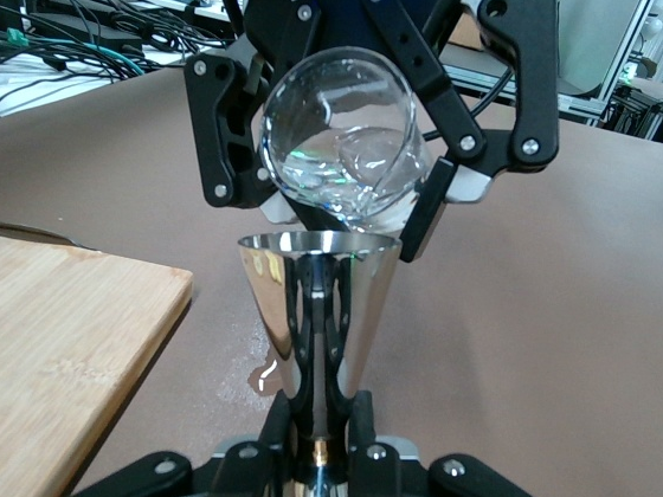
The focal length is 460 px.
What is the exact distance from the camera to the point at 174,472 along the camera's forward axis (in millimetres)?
110

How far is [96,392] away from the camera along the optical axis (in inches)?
8.16

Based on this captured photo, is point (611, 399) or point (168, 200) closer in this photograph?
point (611, 399)

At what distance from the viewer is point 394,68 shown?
0.165 m

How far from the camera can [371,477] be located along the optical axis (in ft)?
0.340

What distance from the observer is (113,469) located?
7.72 inches

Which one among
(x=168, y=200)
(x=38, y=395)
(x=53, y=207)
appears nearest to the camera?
(x=38, y=395)

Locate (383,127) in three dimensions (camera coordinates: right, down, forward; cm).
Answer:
(1.9, -4.5, 17.1)

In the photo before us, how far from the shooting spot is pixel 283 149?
0.176 m

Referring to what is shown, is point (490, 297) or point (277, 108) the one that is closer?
point (277, 108)

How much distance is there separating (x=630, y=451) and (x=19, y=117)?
2.037 ft

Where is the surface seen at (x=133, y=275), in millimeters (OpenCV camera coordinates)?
(-119, 16, 281)

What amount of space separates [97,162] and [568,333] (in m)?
0.443

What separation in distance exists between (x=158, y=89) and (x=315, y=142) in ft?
2.046

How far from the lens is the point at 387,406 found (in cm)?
25.1

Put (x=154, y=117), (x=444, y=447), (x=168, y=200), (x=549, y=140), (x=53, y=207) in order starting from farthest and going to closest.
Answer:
1. (x=154, y=117)
2. (x=168, y=200)
3. (x=53, y=207)
4. (x=444, y=447)
5. (x=549, y=140)

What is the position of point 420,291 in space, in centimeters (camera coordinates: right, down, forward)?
(7.0, 3.4, 35.4)

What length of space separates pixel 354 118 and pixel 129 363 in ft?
0.516

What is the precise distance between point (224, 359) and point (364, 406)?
0.134 m

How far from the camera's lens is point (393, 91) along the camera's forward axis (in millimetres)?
167

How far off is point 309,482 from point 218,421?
10.8 centimetres

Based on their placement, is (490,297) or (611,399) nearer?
(611,399)

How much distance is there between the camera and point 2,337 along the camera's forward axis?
0.224 meters
